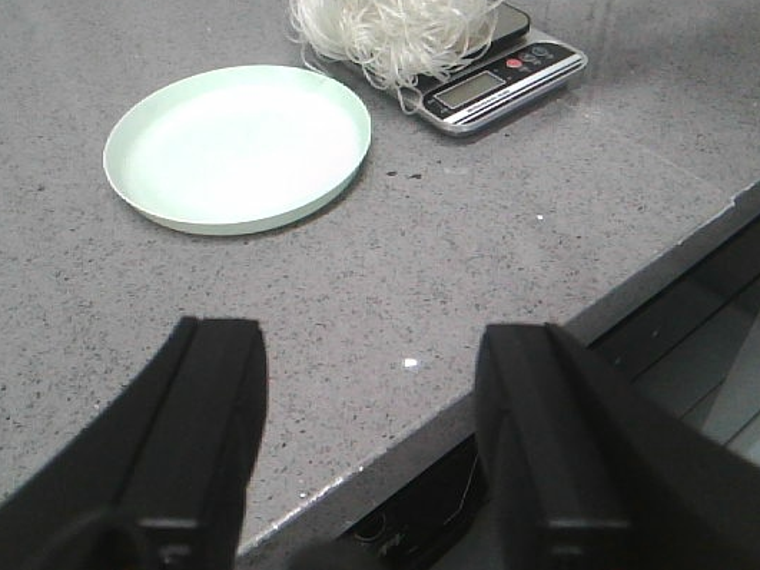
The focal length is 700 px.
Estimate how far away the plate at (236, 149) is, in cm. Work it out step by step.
True span ≈ 17.8 cm
Edges: (105, 150), (367, 150)
Span in the image = 367 − 105 = 262 px
Depth = focal length × true span / span in the image = 700 × 17.8 / 262 = 47.6 cm
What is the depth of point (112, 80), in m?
0.589
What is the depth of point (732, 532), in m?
0.063
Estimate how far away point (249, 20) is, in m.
0.663
